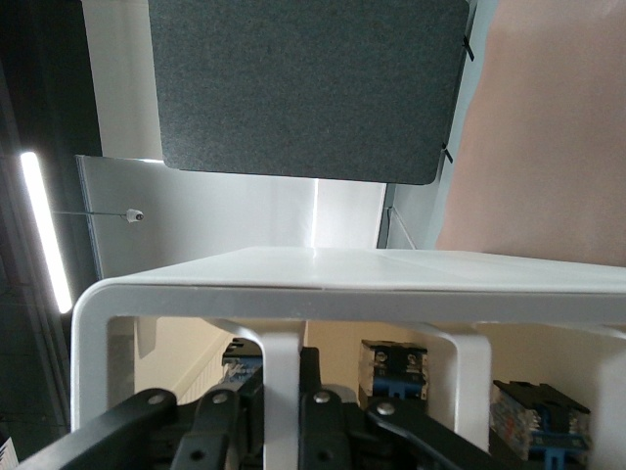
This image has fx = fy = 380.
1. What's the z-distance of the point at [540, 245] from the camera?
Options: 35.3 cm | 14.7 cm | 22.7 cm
35.3 cm
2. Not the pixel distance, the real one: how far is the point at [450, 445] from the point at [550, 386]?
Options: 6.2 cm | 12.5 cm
12.5 cm
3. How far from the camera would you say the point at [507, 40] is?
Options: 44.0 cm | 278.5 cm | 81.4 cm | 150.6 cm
44.0 cm
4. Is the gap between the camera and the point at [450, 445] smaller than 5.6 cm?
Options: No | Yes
No
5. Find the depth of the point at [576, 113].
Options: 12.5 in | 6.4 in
12.5 in
